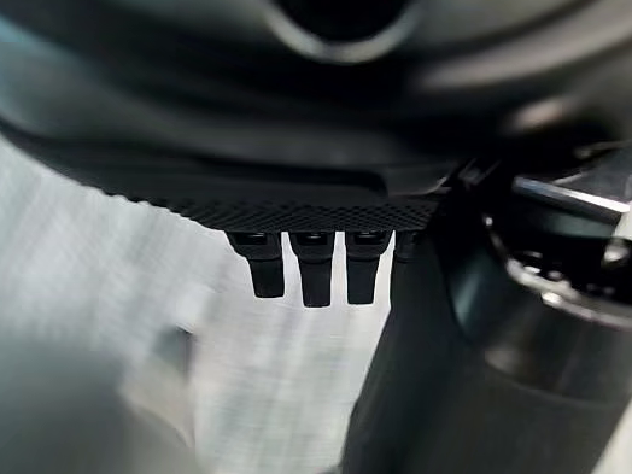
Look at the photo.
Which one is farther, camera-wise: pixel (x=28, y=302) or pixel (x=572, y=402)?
Pixel (x=28, y=302).

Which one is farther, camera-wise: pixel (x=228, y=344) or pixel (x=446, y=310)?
Pixel (x=228, y=344).

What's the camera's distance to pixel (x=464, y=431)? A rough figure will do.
6 cm.

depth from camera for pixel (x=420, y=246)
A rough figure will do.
7 cm.

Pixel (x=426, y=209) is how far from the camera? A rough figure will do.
7 cm.

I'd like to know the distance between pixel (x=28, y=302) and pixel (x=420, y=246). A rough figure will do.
74 cm.

